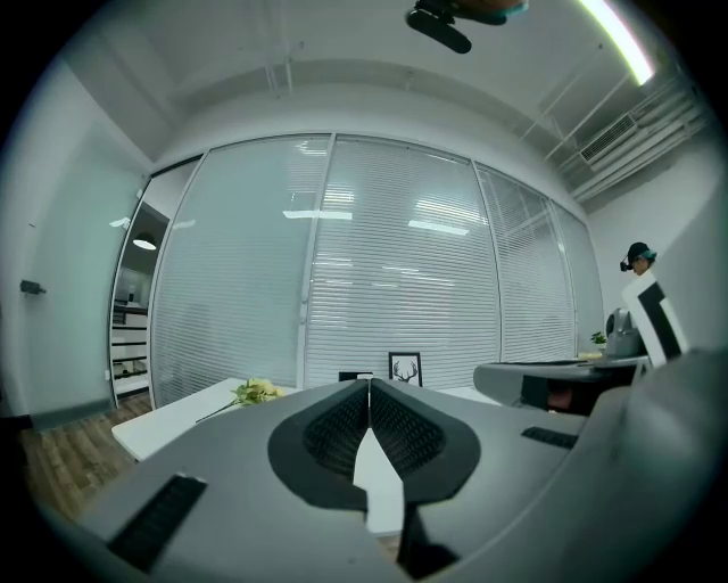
1. Between pixel x=496, y=312 and pixel x=284, y=220, what's the distance?
[1] 1324 mm
[2] 852 mm
[3] 2057 mm
1
2. How much distance separates the camera from pixel x=314, y=338?
[1] 1221 mm
[2] 773 mm
[3] 489 mm
2
3. I'd like the distance from the camera to pixel x=224, y=314.
[1] 731 mm
[2] 1119 mm
1
4. distance from camera to pixel x=496, y=312?
[1] 1823 mm
[2] 882 mm
2
